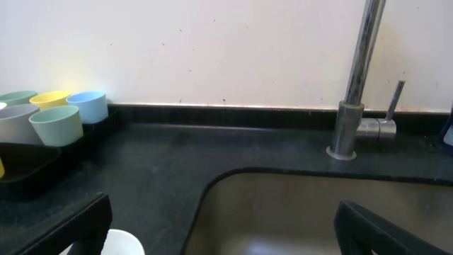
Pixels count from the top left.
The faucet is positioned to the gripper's right.
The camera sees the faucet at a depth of 38.3 centimeters.
